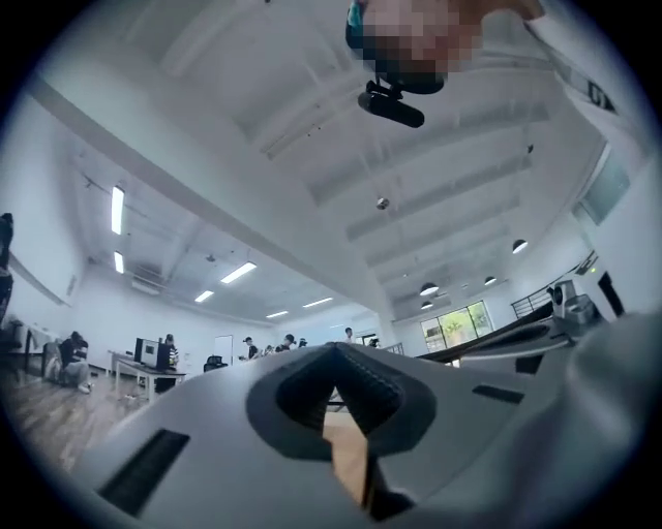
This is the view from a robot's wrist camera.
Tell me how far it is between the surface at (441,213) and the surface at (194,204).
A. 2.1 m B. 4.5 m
B
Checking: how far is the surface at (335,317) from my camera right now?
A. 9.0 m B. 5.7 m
B
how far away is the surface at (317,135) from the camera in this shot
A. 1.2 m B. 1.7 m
B
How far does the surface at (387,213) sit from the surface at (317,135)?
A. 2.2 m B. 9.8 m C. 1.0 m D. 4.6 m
A
